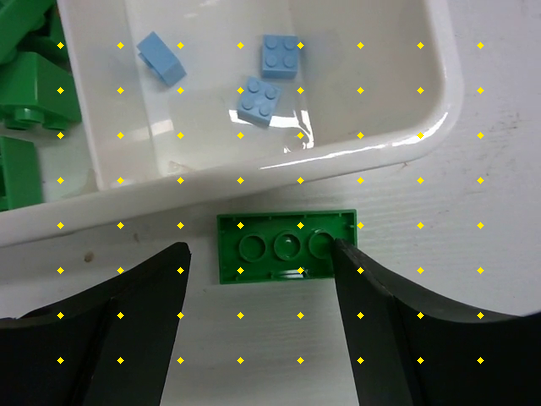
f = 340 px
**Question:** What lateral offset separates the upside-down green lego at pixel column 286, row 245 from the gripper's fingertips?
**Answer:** 0.012 m right.

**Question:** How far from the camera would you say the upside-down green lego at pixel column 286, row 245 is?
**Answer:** About 0.152 m.

